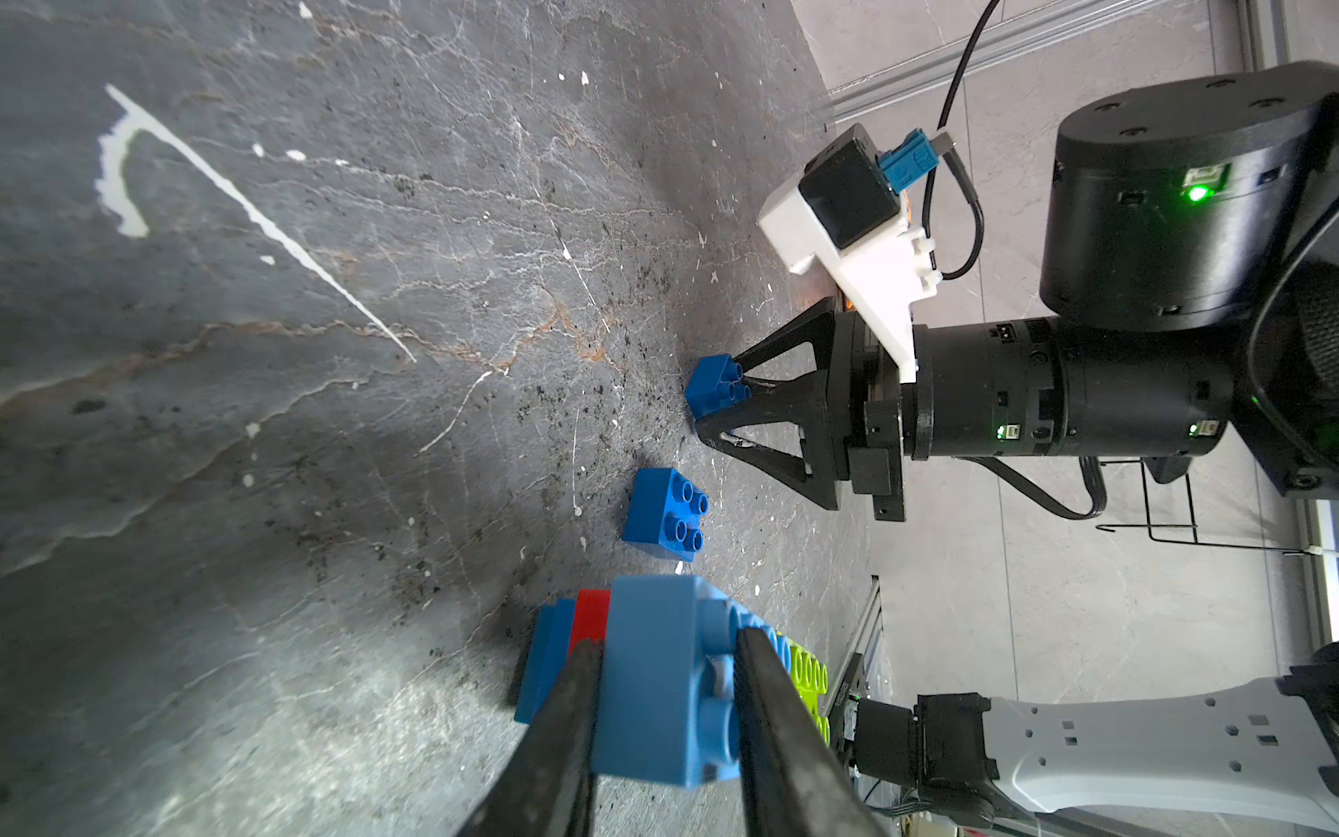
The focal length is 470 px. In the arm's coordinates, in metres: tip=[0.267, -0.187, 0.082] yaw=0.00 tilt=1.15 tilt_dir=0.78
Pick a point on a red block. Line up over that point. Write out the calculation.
Red block: pixel (593, 600)
Where the gripper would land: (667, 665)
Offset right in the picture ~ 0.015 m (as if seen from straight overhead; perspective puts the point's pixel left of the landing spot)
Offset up in the picture ~ 0.007 m
Picture right, in the arm's axes = (cos(yaw), sin(yaw)) = (cos(0.00), sin(0.00)) = (1.000, 0.000)
Picture up, in the arm's axes = (-sin(yaw), cos(yaw)) = (0.000, 1.000)
Move = offset right * picture right + offset up * picture up = 0.015 * (1.000, 0.000) + 0.007 * (0.000, 1.000) = (0.015, 0.007) m
Goal = tip + move = (0.267, -0.187) + (0.015, 0.007) = (0.282, -0.180) m
Distance to move = sqrt(0.015**2 + 0.007**2) = 0.017 m
Lined up to begin with (within 0.02 m)? 0.017 < 0.02, so yes
